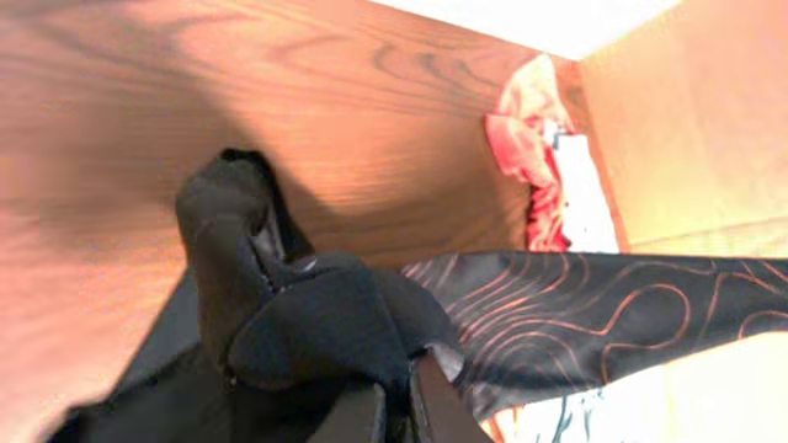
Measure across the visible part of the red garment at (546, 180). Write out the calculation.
Actual size ≈ 30.1 cm
Edge pixels: (512, 78), (568, 245)
Apparent size = sqrt((568 - 512)^2 + (245 - 78)^2) = 176 px
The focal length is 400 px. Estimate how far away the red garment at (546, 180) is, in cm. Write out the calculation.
Depth = focal length * actual size / apparent size = 400 * 30.1 / 176 = 68.4 cm
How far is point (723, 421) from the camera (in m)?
0.72
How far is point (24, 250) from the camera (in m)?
0.27
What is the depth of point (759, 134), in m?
0.64
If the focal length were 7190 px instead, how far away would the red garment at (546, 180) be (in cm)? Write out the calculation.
Depth = focal length * actual size / apparent size = 7190 * 30.1 / 176 = 1229.7 cm
